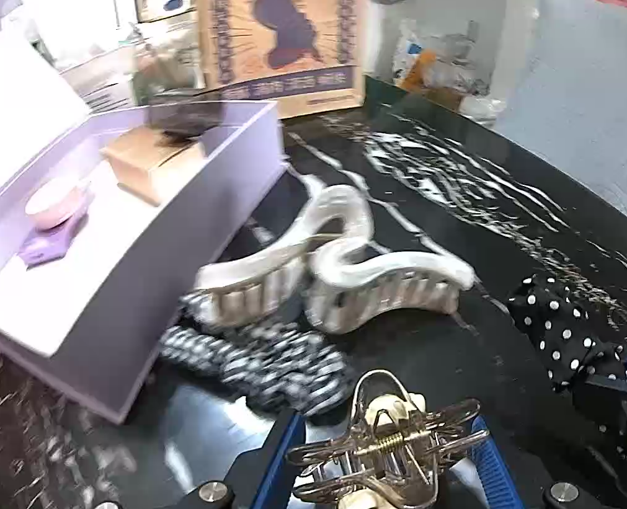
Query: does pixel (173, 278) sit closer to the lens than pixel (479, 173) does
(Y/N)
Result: Y.
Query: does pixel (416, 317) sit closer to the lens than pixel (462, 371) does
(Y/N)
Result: N.
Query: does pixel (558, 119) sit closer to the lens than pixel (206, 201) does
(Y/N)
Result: N.
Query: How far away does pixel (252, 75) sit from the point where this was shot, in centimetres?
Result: 33.0 cm.
